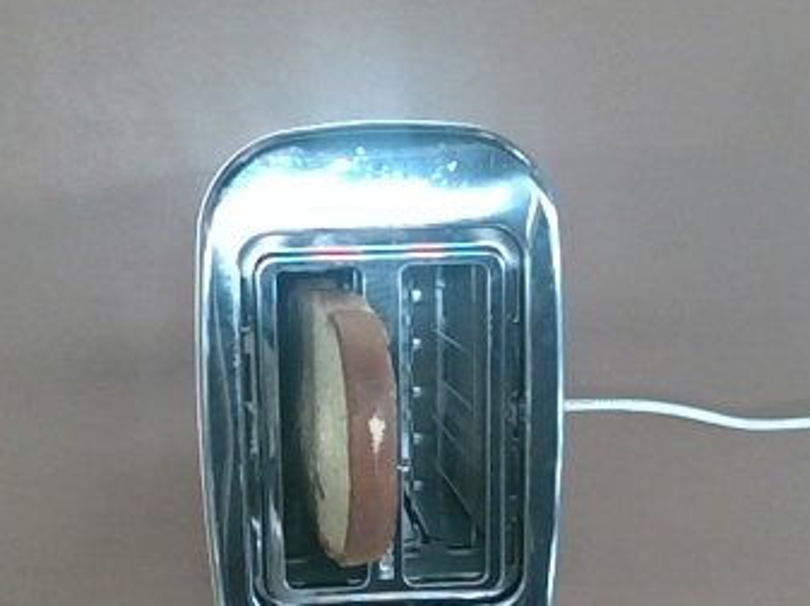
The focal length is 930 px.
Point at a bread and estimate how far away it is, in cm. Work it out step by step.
Pixel: (349, 431)
Edge pixels: (342, 288), (353, 562)
Size in the image = sqrt((353 - 342)**2 + (562 - 288)**2) = 274 px
True size ~ 10.8 cm
Depth = focal length * true size / size in the image = 930 * 10.8 / 274 = 36.7 cm
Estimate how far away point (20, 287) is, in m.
0.561
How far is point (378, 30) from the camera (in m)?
0.547
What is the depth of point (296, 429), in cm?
40.2
